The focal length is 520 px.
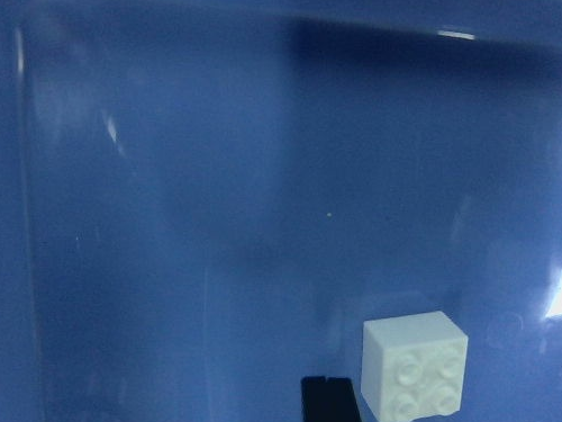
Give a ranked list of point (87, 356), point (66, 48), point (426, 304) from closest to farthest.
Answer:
point (66, 48)
point (87, 356)
point (426, 304)

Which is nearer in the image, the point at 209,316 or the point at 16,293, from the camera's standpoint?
the point at 16,293

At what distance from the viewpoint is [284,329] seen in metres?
0.185

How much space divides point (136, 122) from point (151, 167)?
14 mm

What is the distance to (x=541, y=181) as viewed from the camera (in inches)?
7.50

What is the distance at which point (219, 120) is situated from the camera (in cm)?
15.8

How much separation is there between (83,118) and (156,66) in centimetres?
2.5

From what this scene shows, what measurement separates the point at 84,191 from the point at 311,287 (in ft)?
0.266

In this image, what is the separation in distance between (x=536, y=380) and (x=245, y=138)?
0.541ft

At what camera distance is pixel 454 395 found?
18.5cm

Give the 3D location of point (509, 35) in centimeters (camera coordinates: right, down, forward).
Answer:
(7.4, -5.6, 16.8)

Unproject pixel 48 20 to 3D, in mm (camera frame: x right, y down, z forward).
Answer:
(-62, -50, 140)

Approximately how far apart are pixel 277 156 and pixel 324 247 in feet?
0.118

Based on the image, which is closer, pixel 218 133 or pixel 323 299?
pixel 218 133

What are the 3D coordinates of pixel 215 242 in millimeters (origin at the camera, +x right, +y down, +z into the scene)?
(-21, 10, 170)

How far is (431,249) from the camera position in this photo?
7.43 inches

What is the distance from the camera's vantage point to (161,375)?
0.180 m

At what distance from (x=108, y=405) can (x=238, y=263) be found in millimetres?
67

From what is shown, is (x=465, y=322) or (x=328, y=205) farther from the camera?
(x=465, y=322)

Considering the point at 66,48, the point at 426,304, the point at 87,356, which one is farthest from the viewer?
the point at 426,304

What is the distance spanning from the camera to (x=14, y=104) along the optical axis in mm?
142

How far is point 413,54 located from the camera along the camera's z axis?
16.6 centimetres

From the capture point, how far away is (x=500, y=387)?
217 mm
